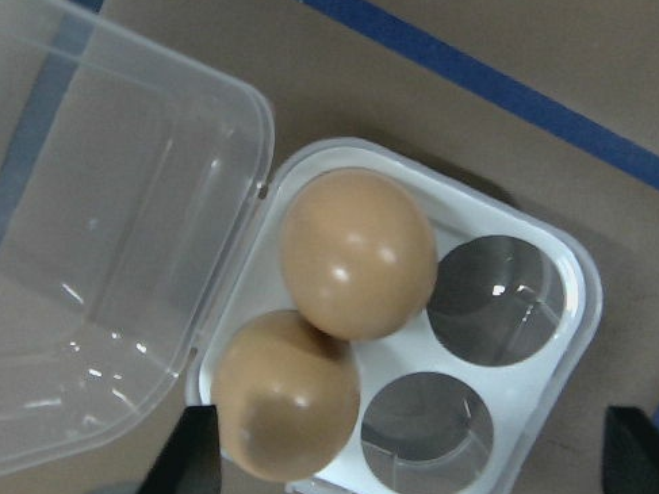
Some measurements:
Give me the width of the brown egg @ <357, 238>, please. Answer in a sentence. Edge to edge, the brown egg @ <357, 238> spans 39 millimetres.
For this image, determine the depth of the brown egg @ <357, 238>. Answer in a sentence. The distance from the camera to the brown egg @ <357, 238> is 148 millimetres.
